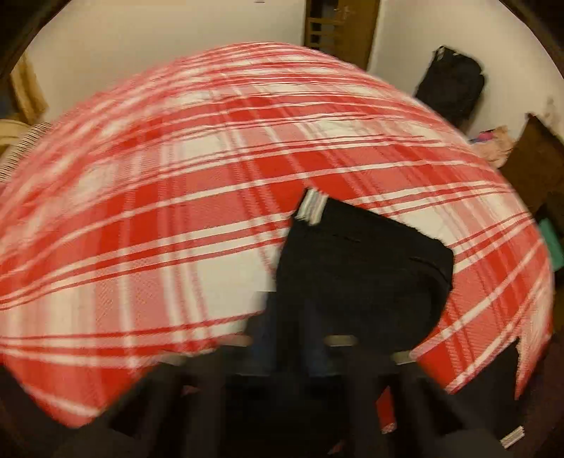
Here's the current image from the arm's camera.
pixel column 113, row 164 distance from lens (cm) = 20
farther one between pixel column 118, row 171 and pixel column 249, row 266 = pixel column 118, row 171
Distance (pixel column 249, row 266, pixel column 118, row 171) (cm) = 21
